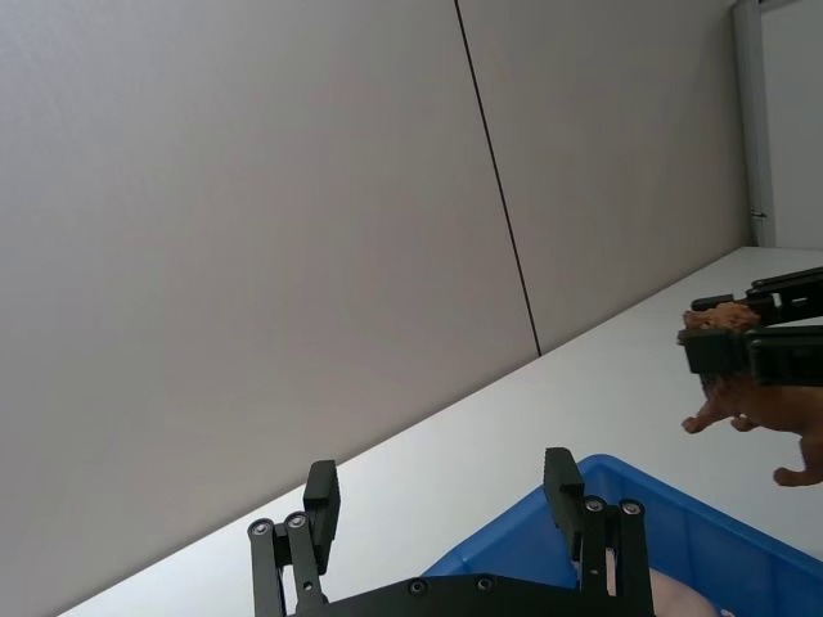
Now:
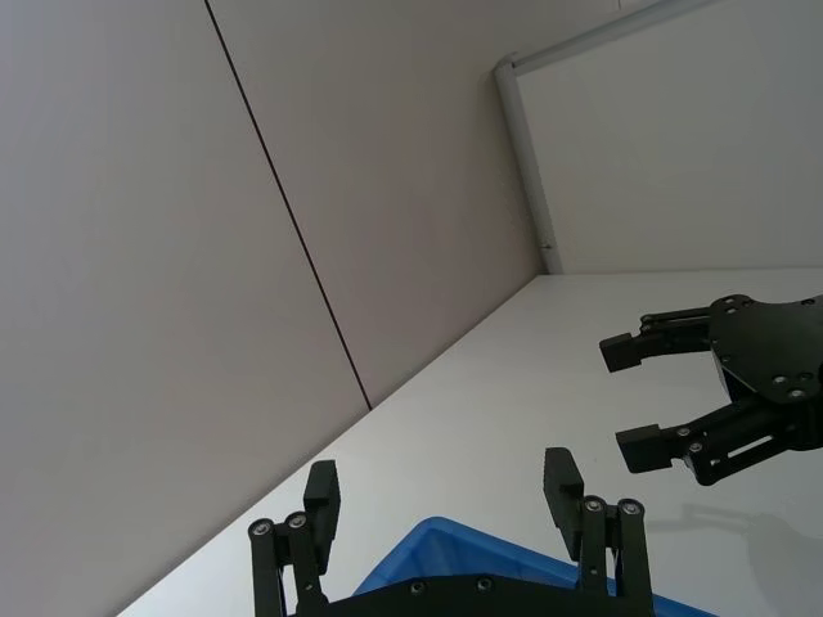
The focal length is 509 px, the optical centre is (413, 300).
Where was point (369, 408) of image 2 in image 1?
[539, 354]
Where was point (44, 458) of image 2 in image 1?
[276, 342]
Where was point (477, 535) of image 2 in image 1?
[646, 478]
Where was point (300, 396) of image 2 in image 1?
[477, 330]
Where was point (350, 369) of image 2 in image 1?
[526, 313]
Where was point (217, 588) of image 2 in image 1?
[392, 476]
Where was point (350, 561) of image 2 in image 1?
[509, 481]
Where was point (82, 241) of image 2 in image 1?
[319, 167]
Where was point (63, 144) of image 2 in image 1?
[313, 83]
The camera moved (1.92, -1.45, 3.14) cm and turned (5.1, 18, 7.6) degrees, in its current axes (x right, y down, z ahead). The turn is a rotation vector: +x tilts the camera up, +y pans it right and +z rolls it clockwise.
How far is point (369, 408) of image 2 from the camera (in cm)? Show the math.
In image 1: (539, 354)
Lens distortion: small
Corrected for the turn = (539, 354) rotated by (-5.1, -18, -7.6) degrees = (386, 392)
Parallax in x = 386 − 369 = 17 px
Pixels from centre = 386 − 413 = -27 px
Depth = (focal length × move right − pixels from centre × move ahead) / parallax = (509 × 1.92 − (-27) × 3.14) / 17 = (977.28 − (-84.78)) / 17 = 1062.06 / 17 = 62.5 cm
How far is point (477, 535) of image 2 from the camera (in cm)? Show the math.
In image 1: (646, 478)
Lens distortion: small
Corrected for the turn = (646, 478) rotated by (-5.1, -18, -7.6) degrees = (499, 491)
Parallax in y = 491 − 535 = -44 px
Pixels from centre = 491 − 300 = 191 px
Depth = (focal length × move down − pixels from centre × move ahead) / parallax = (509 × (-1.45) − 191 × 3.14) / (-44) = (-738.05 − 599.74) / (-44) = -1337.79 / (-44) = 30.4 cm
